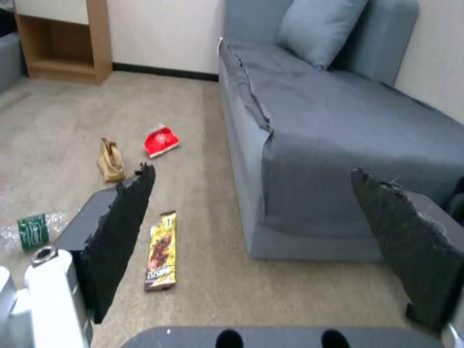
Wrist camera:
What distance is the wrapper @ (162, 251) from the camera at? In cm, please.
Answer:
approximately 65.7 centimeters
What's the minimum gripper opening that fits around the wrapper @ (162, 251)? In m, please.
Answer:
approximately 0.079 meters
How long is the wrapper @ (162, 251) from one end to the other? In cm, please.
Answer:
approximately 20.0 centimeters
